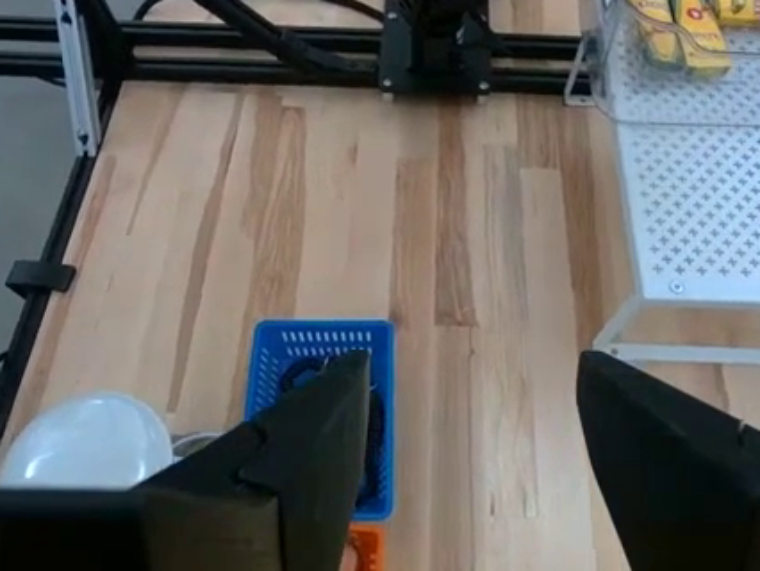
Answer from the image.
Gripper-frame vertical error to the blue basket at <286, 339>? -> down: 16.8 centimeters
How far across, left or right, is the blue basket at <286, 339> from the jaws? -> left: 12.6 centimeters
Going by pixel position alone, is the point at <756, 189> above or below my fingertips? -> above
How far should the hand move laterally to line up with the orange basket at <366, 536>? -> left: 5.1 centimeters
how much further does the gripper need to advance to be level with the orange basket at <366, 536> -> 22.8 centimeters
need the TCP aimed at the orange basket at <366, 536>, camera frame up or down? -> down
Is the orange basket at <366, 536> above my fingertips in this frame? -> no
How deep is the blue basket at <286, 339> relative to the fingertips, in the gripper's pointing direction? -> 34.6 centimeters
